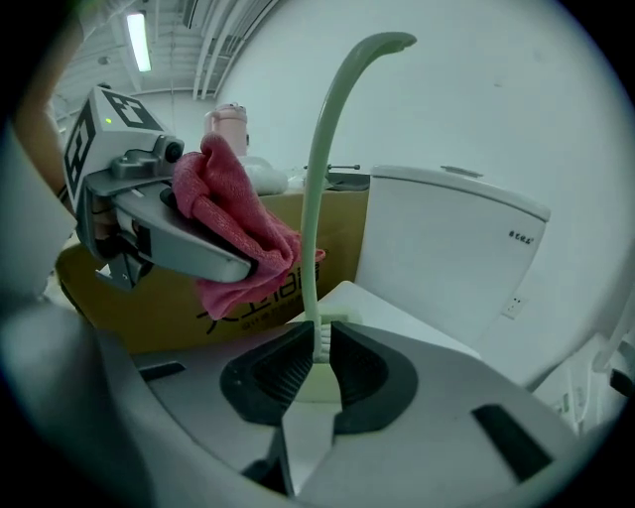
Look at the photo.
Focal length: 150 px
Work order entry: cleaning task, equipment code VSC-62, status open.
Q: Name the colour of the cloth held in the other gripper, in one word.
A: Pink
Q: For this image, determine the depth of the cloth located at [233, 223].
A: 8.3 cm
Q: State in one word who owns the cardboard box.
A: Unknown
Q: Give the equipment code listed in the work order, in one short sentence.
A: The equipment code is VSC-62.
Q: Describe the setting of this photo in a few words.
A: Indoors, beside a white toilet tank
